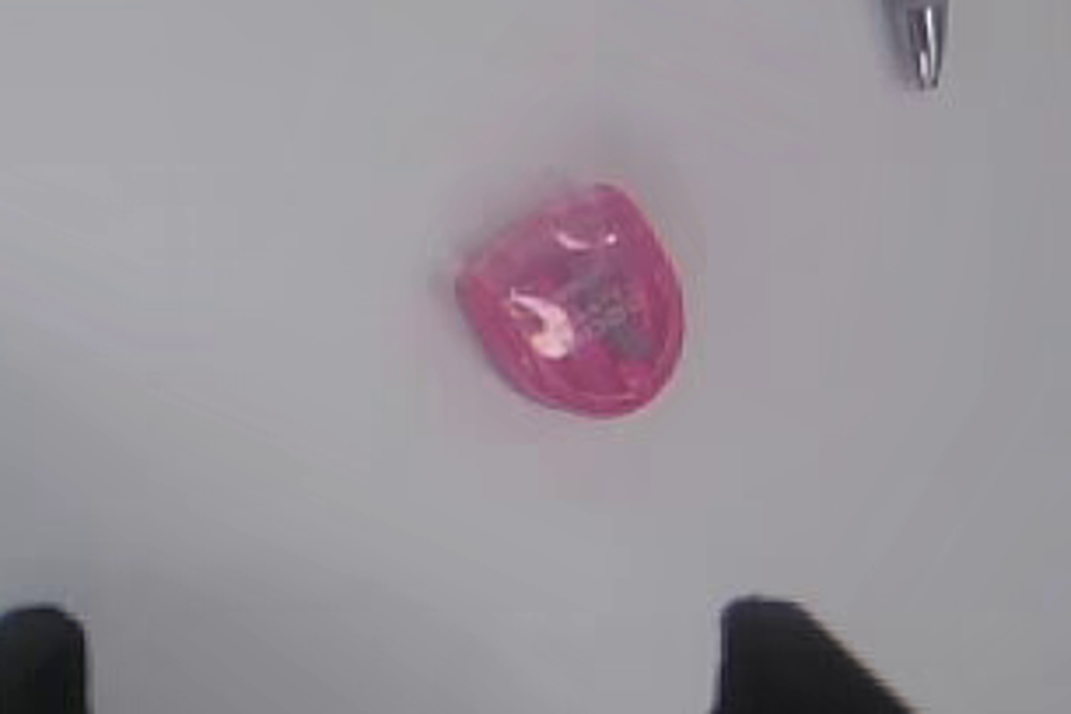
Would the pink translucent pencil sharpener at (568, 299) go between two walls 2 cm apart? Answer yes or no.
no

